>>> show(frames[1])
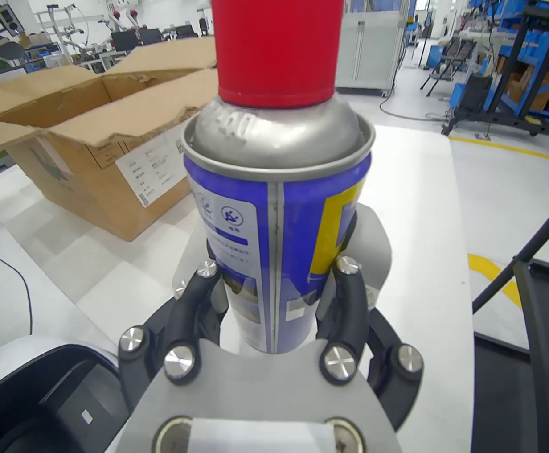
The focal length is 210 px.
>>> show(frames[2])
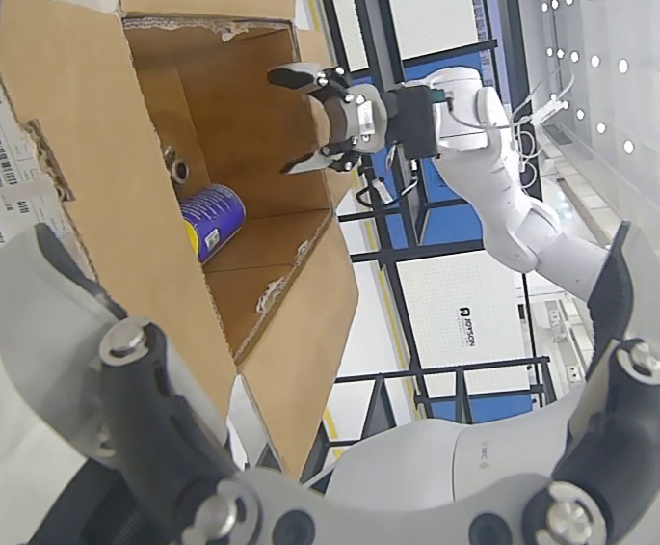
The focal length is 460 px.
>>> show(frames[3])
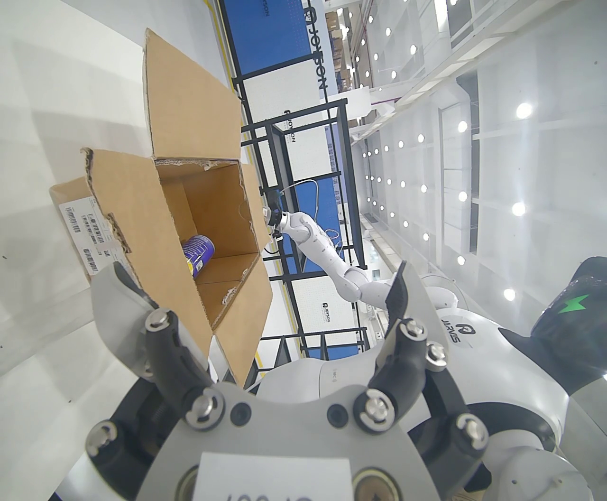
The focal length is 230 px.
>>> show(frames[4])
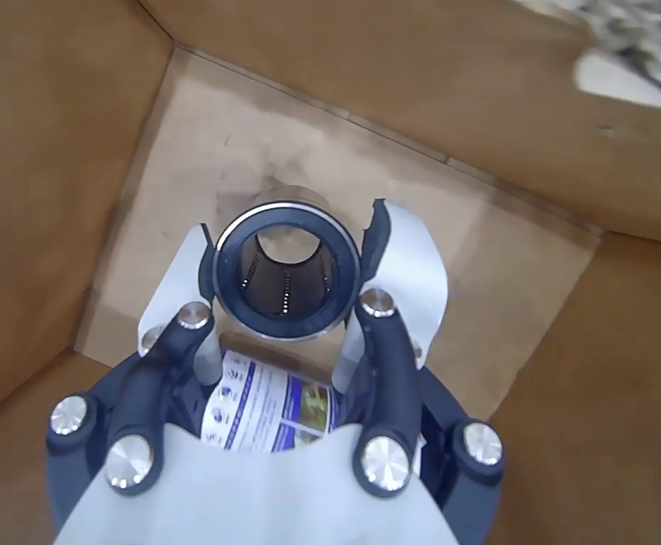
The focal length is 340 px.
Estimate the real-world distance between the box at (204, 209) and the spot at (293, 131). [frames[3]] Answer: Roughly 41.8 inches.
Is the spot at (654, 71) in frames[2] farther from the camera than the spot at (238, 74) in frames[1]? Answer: Yes.
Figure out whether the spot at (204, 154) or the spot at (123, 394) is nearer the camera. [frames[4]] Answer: The spot at (123, 394).
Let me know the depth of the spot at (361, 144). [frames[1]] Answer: Roughly 2.6 inches.
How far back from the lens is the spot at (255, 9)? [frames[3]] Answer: Roughly 100.6 inches.
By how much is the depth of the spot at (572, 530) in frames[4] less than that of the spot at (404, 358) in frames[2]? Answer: 153.7 inches.
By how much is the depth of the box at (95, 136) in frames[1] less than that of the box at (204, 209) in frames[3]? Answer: 16.1 inches.
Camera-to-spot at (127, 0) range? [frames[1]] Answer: Roughly 161.9 inches.
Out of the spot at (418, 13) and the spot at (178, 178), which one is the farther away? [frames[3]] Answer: The spot at (418, 13).
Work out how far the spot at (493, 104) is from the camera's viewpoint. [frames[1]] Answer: Roughly 66.0 inches.
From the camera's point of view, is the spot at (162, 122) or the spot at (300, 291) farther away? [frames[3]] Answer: The spot at (300, 291).
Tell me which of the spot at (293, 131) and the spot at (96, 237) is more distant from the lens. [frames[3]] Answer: The spot at (293, 131).
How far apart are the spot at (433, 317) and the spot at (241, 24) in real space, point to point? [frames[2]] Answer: Roughly 142.9 inches.
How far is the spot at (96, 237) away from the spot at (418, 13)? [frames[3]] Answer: Roughly 242.4 inches.
